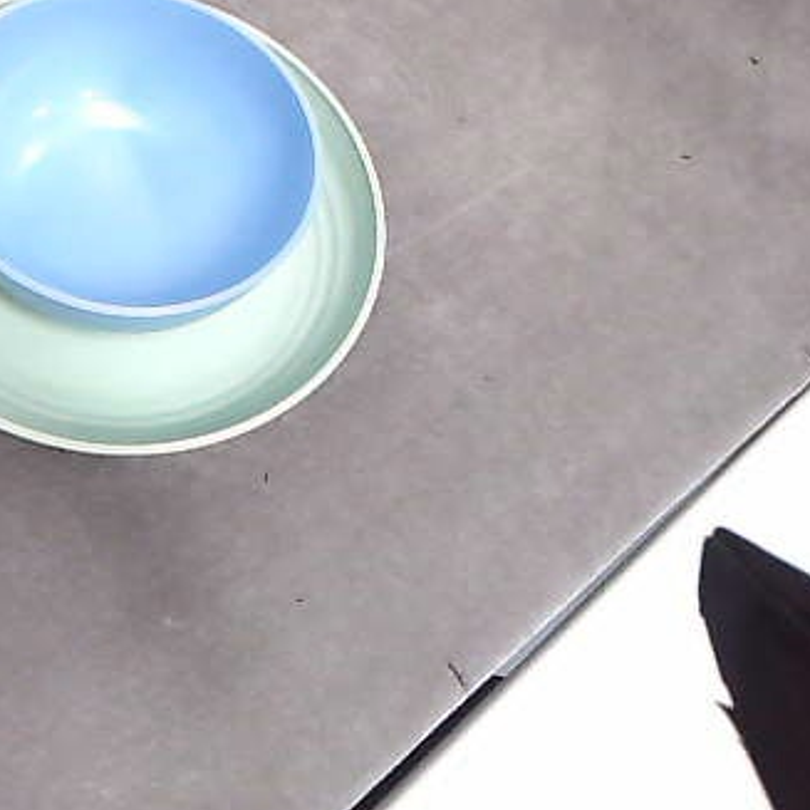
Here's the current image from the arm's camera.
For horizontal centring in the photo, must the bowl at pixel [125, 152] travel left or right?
right
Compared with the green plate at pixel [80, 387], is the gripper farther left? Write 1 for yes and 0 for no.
0
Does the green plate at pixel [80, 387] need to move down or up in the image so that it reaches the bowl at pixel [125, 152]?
up
